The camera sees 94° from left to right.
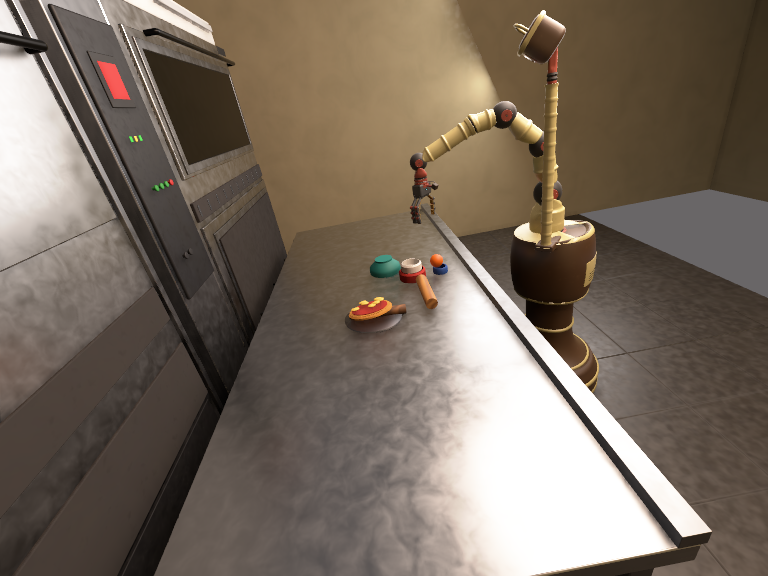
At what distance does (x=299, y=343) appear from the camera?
5.078 feet

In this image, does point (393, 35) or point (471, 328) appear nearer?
point (471, 328)

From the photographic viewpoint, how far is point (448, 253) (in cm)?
214.6

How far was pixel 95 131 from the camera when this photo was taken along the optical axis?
1268mm

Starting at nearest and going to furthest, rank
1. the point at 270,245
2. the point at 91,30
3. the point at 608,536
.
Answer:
1. the point at 608,536
2. the point at 91,30
3. the point at 270,245

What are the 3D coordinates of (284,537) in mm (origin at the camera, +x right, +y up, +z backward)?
(-233, -583, -834)

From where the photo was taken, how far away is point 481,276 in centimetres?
173.2

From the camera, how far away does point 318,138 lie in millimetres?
3876

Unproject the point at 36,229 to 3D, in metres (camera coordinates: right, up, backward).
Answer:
(-0.970, 0.163, -0.996)

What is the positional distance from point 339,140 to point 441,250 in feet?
7.699

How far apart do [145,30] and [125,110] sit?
48.0cm

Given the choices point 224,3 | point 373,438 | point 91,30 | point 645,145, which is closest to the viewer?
point 373,438

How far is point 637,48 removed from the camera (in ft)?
12.381

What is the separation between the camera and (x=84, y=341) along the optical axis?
110.1 centimetres

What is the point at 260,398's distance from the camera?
1275 mm

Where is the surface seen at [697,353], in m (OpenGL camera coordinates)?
(1.894, -0.396, -2.157)

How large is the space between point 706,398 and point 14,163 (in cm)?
298.7

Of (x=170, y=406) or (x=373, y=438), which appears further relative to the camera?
(x=170, y=406)

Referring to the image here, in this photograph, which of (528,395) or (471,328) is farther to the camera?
(471,328)

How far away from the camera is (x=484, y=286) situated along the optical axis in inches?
64.96

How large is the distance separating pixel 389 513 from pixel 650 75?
5.090 m

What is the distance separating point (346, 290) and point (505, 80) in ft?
10.694

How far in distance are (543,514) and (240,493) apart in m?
0.756
